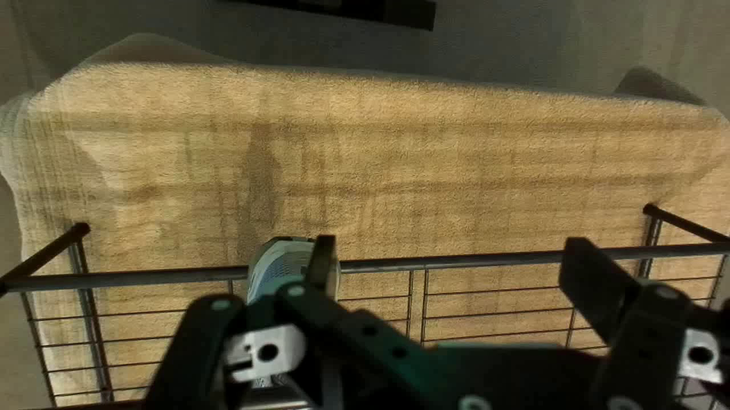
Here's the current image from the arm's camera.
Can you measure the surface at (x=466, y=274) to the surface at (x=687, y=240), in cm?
35.1 centimeters.
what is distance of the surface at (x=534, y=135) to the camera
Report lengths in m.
0.567 meters.
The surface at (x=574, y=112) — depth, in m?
0.564 meters.
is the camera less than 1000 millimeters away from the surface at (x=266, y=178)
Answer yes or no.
Yes.
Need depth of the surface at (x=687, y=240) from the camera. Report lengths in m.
0.646 meters.
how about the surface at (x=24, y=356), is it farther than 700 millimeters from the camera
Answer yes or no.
Yes.
